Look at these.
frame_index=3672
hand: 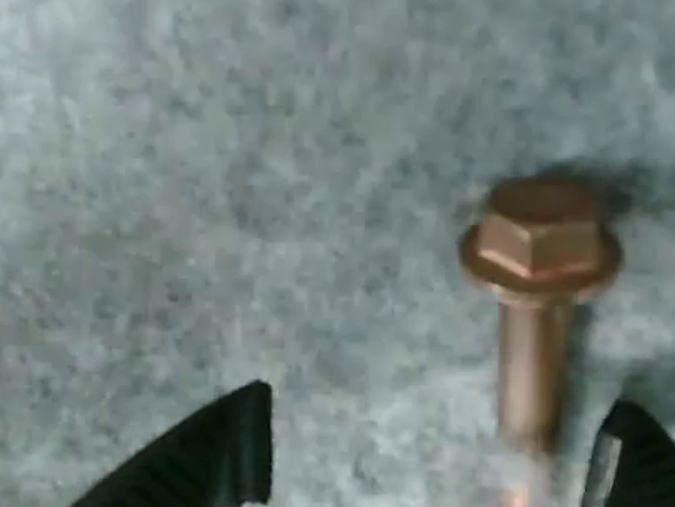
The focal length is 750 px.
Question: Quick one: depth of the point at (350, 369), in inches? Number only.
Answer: 4.8

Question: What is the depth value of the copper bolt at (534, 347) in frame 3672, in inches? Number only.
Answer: 4.4

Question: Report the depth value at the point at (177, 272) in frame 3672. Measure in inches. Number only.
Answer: 4.8

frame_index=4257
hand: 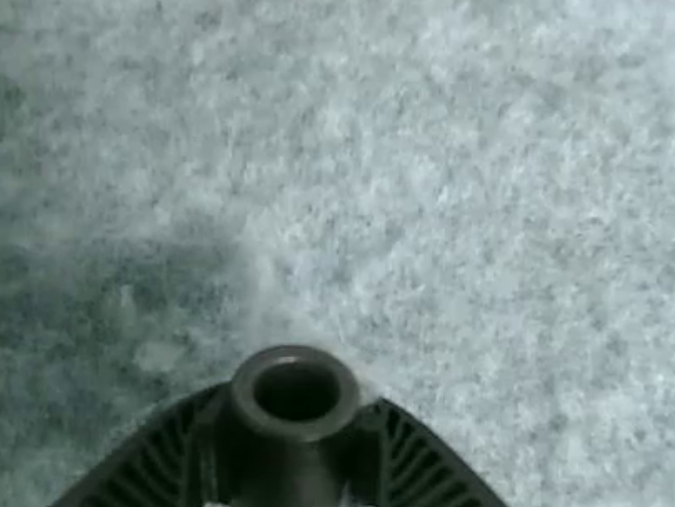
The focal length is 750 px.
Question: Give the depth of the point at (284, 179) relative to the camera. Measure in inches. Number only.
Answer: 6.9

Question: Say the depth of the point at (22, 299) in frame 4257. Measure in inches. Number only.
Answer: 6.8

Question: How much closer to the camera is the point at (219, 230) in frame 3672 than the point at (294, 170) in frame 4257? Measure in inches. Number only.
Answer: 2.3

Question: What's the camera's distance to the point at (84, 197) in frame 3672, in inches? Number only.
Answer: 4.7

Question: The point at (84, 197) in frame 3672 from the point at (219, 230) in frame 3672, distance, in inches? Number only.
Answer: 0.9

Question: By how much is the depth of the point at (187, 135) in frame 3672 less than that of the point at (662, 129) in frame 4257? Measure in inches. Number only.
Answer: 2.5

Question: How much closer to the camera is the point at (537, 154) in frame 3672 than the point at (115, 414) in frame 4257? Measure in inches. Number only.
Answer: 2.7

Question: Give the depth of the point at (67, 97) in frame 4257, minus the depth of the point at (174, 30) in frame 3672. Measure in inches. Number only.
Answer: 3.1

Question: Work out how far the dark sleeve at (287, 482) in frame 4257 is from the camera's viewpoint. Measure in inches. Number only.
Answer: 4.3

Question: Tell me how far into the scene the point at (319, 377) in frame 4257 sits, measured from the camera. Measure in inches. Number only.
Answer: 4.7

